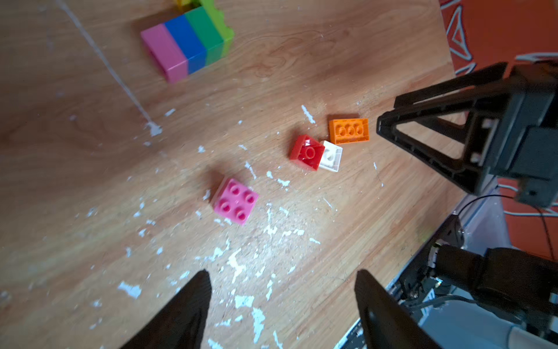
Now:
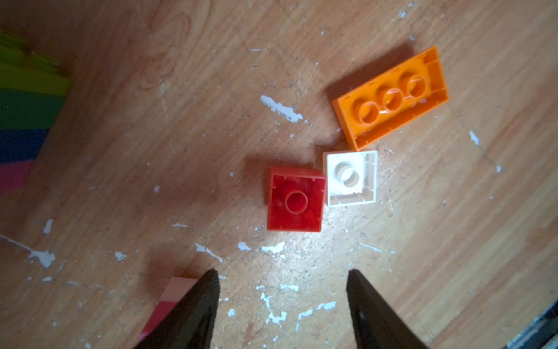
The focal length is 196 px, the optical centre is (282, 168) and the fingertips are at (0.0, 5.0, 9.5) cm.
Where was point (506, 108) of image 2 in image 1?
[386, 158]
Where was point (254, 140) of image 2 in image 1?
[293, 122]
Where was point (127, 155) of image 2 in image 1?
[234, 98]
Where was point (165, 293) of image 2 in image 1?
[219, 184]
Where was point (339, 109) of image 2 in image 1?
[331, 124]
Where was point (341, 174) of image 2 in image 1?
[326, 154]
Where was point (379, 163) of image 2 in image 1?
[339, 159]
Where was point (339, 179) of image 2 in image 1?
[325, 156]
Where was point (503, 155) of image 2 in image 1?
[384, 179]
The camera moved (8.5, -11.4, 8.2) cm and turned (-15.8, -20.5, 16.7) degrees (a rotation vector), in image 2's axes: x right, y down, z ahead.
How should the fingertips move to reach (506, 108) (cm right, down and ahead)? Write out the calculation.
In image 1: (386, 158)
Lens distortion: small
With the camera's turn undone = (386, 158) rotated by (15.8, 20.5, -16.7) degrees = (499, 31)
Parallax in y = 31 - 108 = -77 px
Pixels from centre = 31 - 168 = -137 px
Depth = (focal length * move down - pixels from centre * move ahead) / parallax = (196 * (-11.4) - (-137) * 8.2) / (-77) = (-2234.4 - (-1123.4)) / (-77) = -1111 / (-77) = 14.4 cm
Right of the camera ≈ 16.6 cm
Down from the camera ≈ -4.2 cm
From the fingertips = (right, down, depth) - fingertips = (16.6, -4.2, 14.4) - (0.0, 5.0, 9.5) = (16.6, -9.2, 4.9) cm
Between the fingers? no
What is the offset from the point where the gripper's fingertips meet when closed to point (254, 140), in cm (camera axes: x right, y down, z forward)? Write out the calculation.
In image 1: (293, 122)
Lens distortion: small
With the camera's turn undone = (293, 122) rotated by (15.8, 20.5, -16.7) degrees = (347, 40)
Parallax in y = 40 - 140 = -100 px
Pixels from centre = 40 - 168 = -128 px
Depth = (focal length * move down - pixels from centre * move ahead) / parallax = (196 * (-11.4) - (-128) * 8.2) / (-100) = (-2234.4 - (-1049.6)) / (-100) = -1184.8 / (-100) = 11.8 cm
Right of the camera = (x - centre x) * depth / focal length = (254 - 282) * 11.8 / 196 = -1.7 cm
Down from the camera = (y - centre y) * depth / focal length = (140 - 168) * 11.8 / 196 = -1.7 cm
From the fingertips = (right, down, depth) - fingertips = (-1.7, -1.7, 11.8) - (0.0, 5.0, 9.5) = (-1.7, -6.7, 2.3) cm
Between the fingers? no
